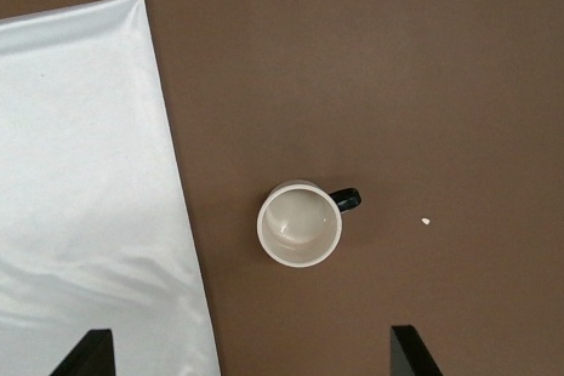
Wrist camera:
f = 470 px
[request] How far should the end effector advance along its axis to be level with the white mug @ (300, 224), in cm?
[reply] That'd be 43.8 centimeters.
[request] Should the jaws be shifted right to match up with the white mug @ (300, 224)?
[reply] yes
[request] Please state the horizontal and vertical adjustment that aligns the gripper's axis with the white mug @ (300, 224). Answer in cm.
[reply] The gripper should go 3.5 centimeters right and 7.1 centimeters down.
